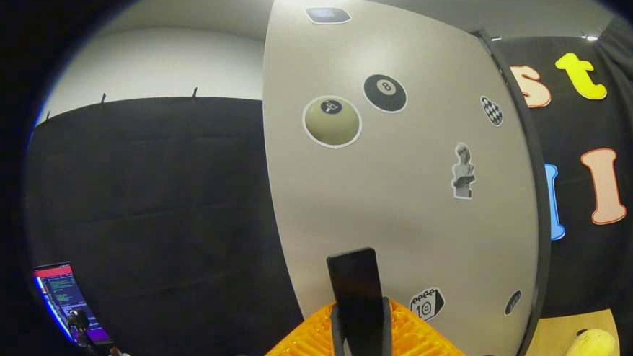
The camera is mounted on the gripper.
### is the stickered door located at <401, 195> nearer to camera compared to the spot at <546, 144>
yep

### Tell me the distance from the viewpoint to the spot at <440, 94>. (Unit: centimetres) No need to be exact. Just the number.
22

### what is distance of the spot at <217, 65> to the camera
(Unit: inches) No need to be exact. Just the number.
66

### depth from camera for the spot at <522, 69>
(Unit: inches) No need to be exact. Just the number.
22

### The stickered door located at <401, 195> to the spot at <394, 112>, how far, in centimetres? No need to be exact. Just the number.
9

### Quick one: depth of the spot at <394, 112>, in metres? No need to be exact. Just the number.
0.19

